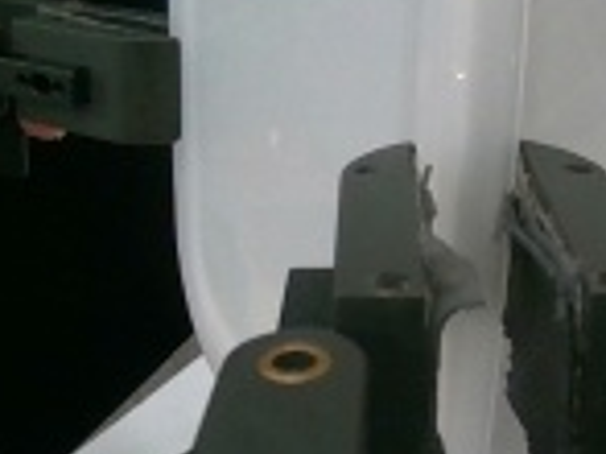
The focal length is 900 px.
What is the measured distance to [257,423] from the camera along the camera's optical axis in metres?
0.064

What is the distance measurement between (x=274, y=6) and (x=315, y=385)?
119 millimetres

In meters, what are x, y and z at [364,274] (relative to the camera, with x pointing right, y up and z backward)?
(0.006, -0.004, -0.078)

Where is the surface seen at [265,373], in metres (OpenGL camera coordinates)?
(-0.003, -0.011, -0.070)

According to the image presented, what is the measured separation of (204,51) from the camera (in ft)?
0.680

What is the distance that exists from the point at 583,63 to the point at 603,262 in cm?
5.6

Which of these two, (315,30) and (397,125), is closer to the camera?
(397,125)

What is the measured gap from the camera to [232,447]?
0.062 m

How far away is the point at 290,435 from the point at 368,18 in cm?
9.0

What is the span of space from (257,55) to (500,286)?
0.091 m

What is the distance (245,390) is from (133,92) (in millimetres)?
162

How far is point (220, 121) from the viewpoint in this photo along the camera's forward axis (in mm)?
204

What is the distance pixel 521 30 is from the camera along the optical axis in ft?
0.331

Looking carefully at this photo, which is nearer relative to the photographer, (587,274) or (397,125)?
(587,274)

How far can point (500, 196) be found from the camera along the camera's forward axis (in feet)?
0.349

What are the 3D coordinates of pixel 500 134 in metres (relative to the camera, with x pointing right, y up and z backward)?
(0.023, 0.011, -0.104)

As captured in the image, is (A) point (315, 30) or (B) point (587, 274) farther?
(A) point (315, 30)

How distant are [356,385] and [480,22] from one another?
0.163ft

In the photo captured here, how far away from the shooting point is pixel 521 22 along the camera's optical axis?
0.100 metres

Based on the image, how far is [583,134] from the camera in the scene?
0.430 feet

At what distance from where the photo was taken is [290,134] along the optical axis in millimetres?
177

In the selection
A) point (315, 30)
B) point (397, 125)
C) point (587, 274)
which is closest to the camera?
point (587, 274)

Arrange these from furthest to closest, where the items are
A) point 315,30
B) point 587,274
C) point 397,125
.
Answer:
1. point 315,30
2. point 397,125
3. point 587,274
